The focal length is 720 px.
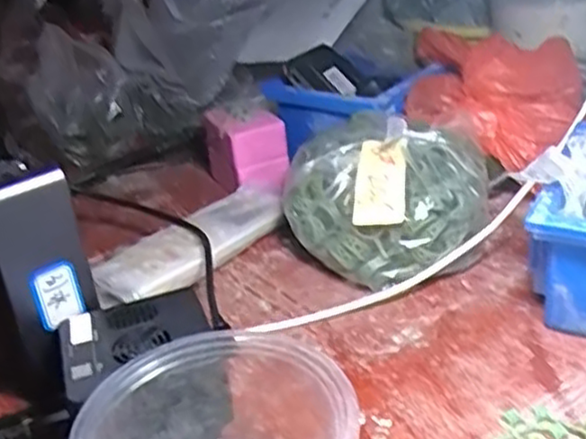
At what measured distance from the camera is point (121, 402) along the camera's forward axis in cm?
31.9

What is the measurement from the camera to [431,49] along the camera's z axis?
0.606m

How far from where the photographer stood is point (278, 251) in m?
0.527

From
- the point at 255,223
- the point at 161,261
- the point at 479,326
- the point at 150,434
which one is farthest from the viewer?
the point at 255,223

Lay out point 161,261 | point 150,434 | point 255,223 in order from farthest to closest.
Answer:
1. point 255,223
2. point 161,261
3. point 150,434

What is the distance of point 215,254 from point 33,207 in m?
0.156

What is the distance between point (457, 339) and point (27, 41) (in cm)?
52.7

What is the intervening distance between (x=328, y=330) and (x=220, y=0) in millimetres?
332

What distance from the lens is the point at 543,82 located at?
20.94 inches

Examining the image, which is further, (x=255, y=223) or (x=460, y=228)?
(x=255, y=223)

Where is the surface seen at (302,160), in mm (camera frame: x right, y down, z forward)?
(6, -42, 515)

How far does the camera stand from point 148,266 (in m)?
0.468

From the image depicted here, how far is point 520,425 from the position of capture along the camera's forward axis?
353 millimetres

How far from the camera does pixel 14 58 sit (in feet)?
2.401

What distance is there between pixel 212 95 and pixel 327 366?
455 mm

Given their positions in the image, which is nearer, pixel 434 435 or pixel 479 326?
pixel 434 435

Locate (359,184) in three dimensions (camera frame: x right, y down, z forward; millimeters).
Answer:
(43, -22, 467)

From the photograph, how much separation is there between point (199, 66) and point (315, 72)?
0.135m

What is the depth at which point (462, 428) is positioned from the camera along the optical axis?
357 millimetres

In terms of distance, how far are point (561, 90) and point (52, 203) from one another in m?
0.372

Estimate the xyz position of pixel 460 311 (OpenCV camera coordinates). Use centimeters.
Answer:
(10.3, 5.7, 44.3)

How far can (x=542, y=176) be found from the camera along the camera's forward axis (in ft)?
1.326

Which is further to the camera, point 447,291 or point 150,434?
point 447,291
